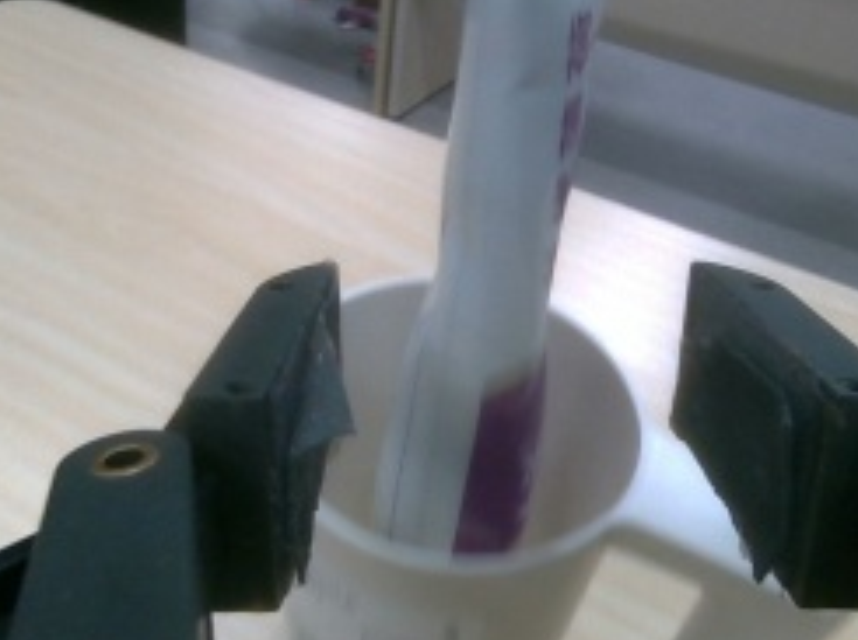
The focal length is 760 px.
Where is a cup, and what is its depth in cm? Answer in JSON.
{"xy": [411, 617], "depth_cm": 13.3}
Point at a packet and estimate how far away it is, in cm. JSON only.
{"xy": [523, 82], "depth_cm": 7.3}
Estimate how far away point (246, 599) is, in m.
0.074
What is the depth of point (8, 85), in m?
0.424
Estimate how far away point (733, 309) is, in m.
0.090
